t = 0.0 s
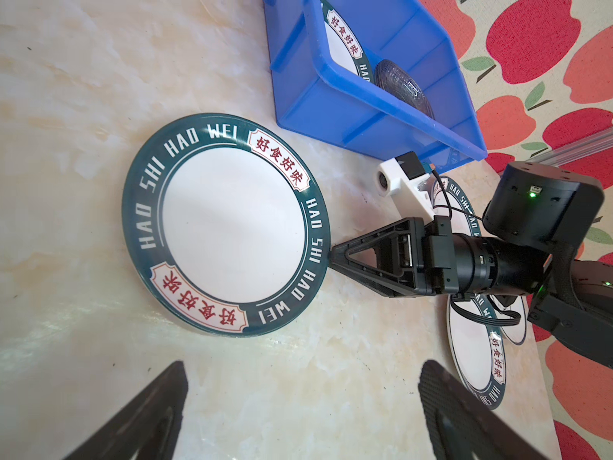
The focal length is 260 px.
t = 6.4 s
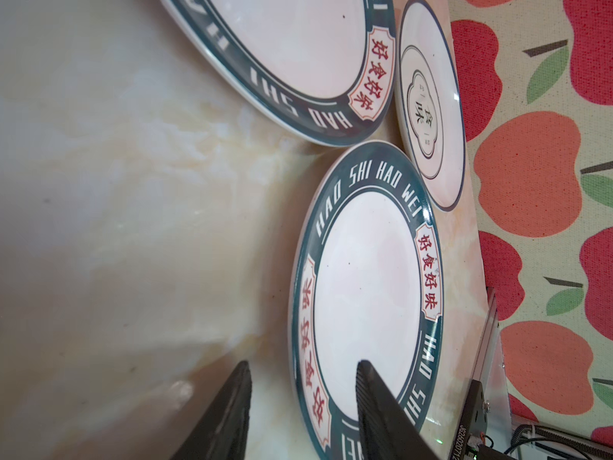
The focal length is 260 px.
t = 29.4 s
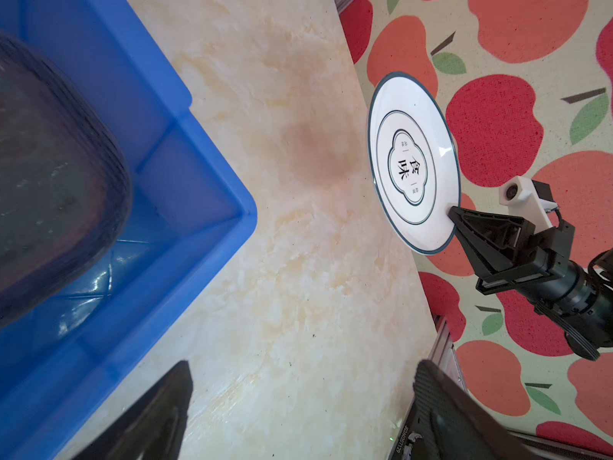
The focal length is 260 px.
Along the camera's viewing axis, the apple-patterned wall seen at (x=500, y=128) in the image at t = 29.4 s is 46.1 cm out.
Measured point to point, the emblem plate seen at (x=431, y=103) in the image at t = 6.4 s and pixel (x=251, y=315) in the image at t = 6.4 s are 27.0 cm apart.
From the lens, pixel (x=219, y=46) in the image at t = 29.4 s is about 29.0 cm away.
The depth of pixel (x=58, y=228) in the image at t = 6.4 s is 6.6 cm.
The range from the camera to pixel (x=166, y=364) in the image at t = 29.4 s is 20.5 cm.
